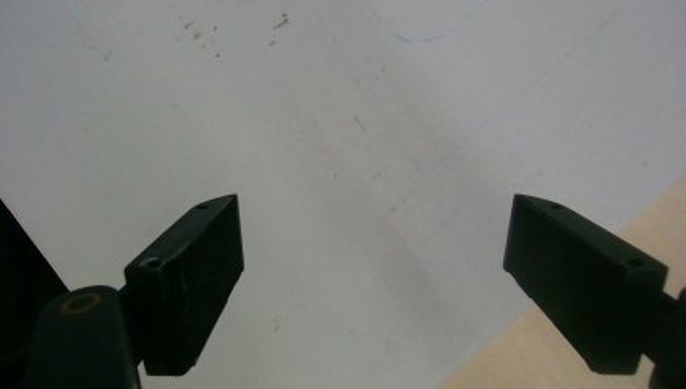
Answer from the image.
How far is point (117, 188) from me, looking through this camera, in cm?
25.3 cm.
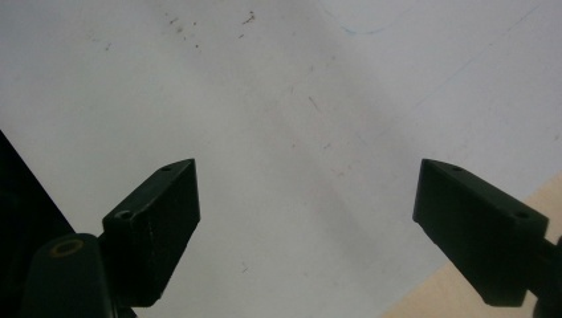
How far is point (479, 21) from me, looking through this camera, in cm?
25.7 cm.
